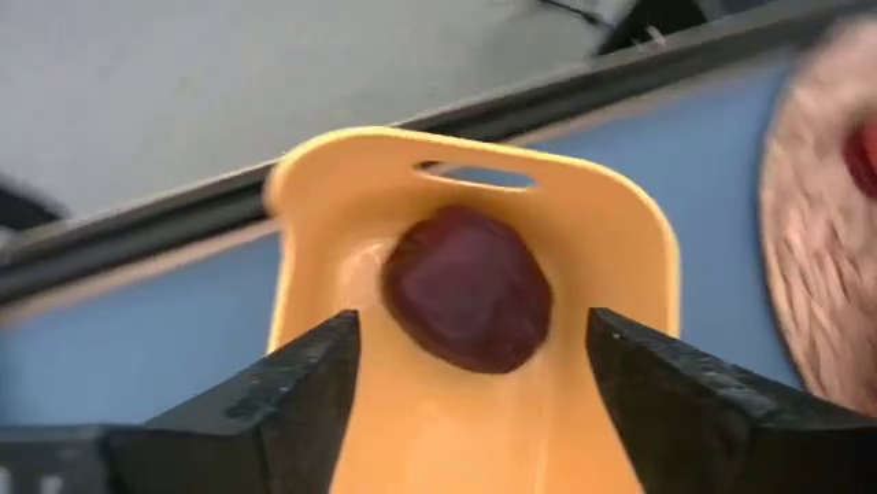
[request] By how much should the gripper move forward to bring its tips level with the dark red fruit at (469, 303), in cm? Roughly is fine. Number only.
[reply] 6
